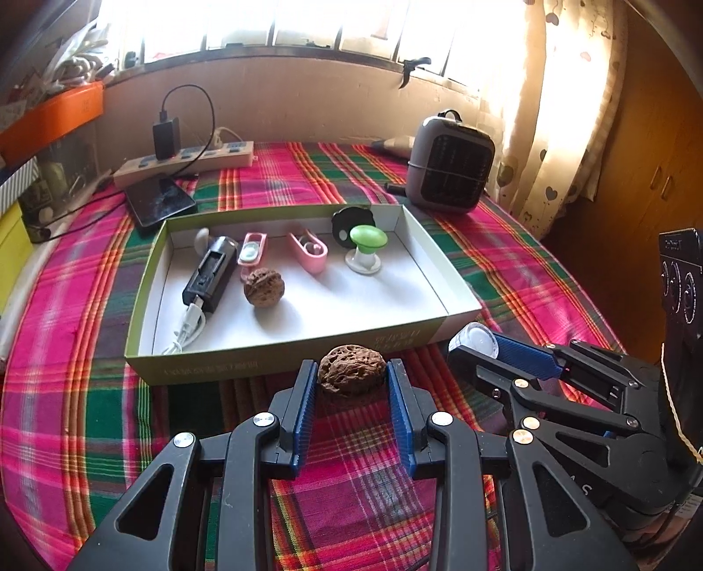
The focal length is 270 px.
checking depth order, the point at (556, 273) or the point at (446, 300) nearer the camera? Answer in a sentence.
=> Between the point at (556, 273) and the point at (446, 300), the one that comes first in depth is the point at (446, 300).
What distance separates the point at (237, 296) from the camera? Answer in a sentence.
=> The estimated depth of the point at (237, 296) from the camera is 198 mm.
Give me the depth of the point at (359, 366). Answer in a sentence.
=> The depth of the point at (359, 366) is 107 mm.
Which is farther away in this picture, the point at (260, 260) or the point at (278, 161)? Answer in a sentence.
=> Comparing the point at (278, 161) and the point at (260, 260), the more distant object is the point at (278, 161).
